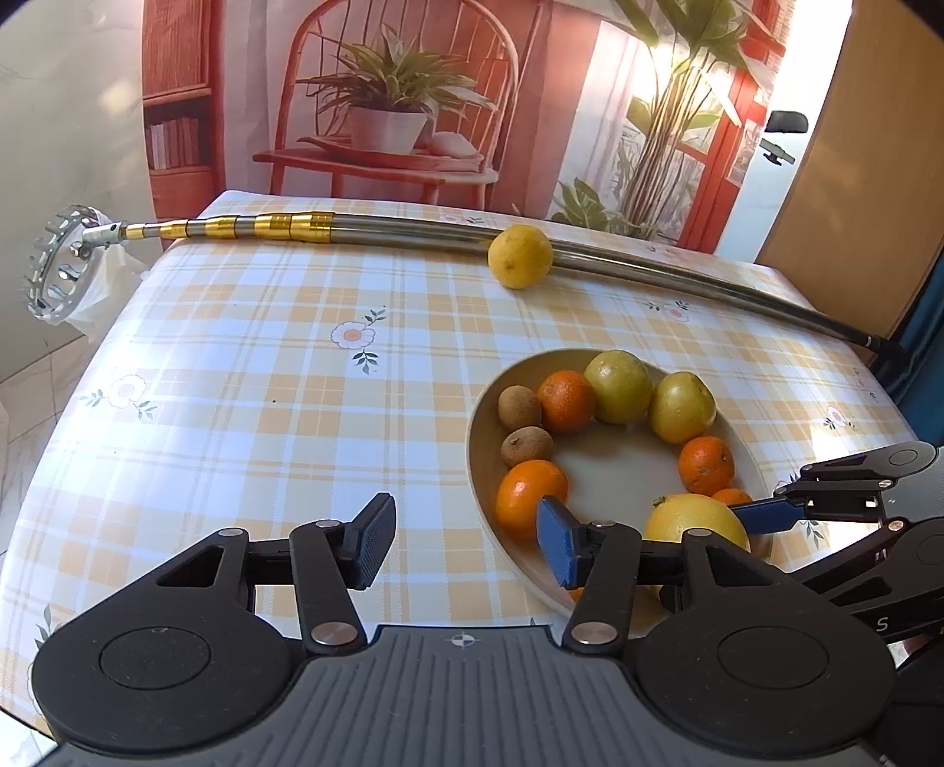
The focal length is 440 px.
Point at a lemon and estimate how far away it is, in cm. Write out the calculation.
Position in the image: (519, 254)
Edge pixels: (502, 232), (538, 280)
Span in pixels = sqrt((538 - 502)^2 + (280 - 232)^2) = 60 px
Physical span ≈ 5.1 cm
Depth = focal length * physical span / span in pixels = 440 * 5.1 / 60 = 37.4 cm
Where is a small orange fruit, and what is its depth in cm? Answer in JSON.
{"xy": [706, 464], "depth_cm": 23.3}
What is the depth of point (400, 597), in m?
0.187
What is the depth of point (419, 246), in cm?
40.0
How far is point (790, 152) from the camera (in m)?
0.732
